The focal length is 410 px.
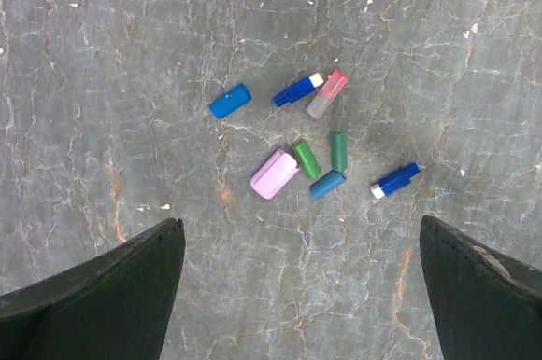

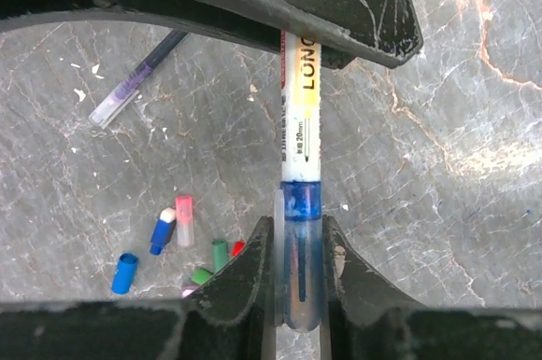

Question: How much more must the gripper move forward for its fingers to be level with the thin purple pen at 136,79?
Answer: Along the tool axis, the thin purple pen at 136,79 sits beyond the tool tip by 16.6 centimetres.

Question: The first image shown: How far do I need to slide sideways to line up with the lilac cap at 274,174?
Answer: The lateral offset of the lilac cap at 274,174 from the gripper fingertips is 2.2 centimetres left.

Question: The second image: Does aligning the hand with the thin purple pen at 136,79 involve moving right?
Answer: no

